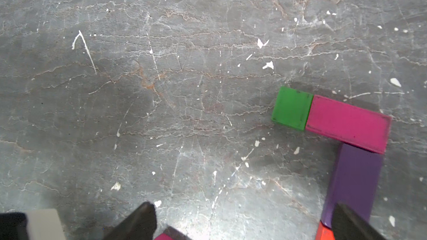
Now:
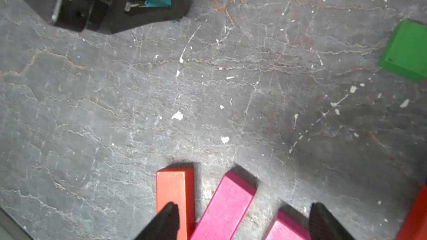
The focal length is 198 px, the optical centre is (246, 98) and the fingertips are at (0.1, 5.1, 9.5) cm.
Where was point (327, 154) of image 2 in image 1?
[243, 204]
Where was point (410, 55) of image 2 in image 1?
[287, 113]
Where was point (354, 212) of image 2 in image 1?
out of view
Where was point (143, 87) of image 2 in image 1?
[85, 163]
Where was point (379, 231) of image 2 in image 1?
out of view
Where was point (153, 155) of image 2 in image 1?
[94, 228]
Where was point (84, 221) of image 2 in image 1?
out of view
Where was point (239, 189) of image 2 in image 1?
out of view
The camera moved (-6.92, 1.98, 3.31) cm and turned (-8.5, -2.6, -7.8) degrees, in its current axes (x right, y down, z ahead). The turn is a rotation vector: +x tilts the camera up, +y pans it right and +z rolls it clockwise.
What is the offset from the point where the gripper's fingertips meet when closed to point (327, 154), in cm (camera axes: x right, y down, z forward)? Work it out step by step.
Match in image 1: (243, 204)
Lens distortion: small
Corrected for the turn = (243, 204) rotated by (8.5, 2.6, 7.8) degrees = (240, 168)
Disparity in x = 240 − 327 = -87 px
Pixels from centre = 240 − 246 = -6 px
Depth = (focal length × move right − pixels from centre × move ahead) ÷ disparity = (198 × (-6.92) − (-6) × 3.31) ÷ (-87) = (-1370.16 − (-19.86)) ÷ (-87) = -1350.3 ÷ (-87) = 15.5 cm
Right of the camera ≈ 6.4 cm
Down from the camera ≈ 4.1 cm
From the fingertips = (right, down, depth) − fingertips = (6.4, 4.1, 15.5) − (0.1, 5.1, 9.5) = (6.3, -1.0, 6.0) cm
Would the fingertips close on that exact spot? no
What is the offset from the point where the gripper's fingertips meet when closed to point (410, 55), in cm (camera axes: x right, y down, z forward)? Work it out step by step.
Match in image 1: (287, 113)
Lens distortion: small
Corrected for the turn = (287, 113) rotated by (8.5, 2.6, 7.8) degrees = (296, 90)
Disparity in x = 296 − 410 = -114 px
Pixels from centre = 296 − 246 = 50 px
Depth = (focal length × move right − pixels from centre × move ahead) ÷ disparity = (198 × (-6.92) − 50 × 3.31) ÷ (-114) = (-1370.16 − 165.5) ÷ (-114) = -1535.66 ÷ (-114) = 13.5 cm
Right of the camera = (x − centre x) × depth ÷ focal length = (410 − 246) × 13.5 ÷ 198 = 11.2 cm
Down from the camera = (y − centre y) × depth ÷ focal length = (55 − 98) × 13.5 ÷ 198 = -2.9 cm
From the fingertips = (right, down, depth) − fingertips = (11.2, -2.9, 13.5) − (0.1, 5.1, 9.5) = (11.1, -8.0, 4.0) cm
Would the fingertips close on that exact spot? no
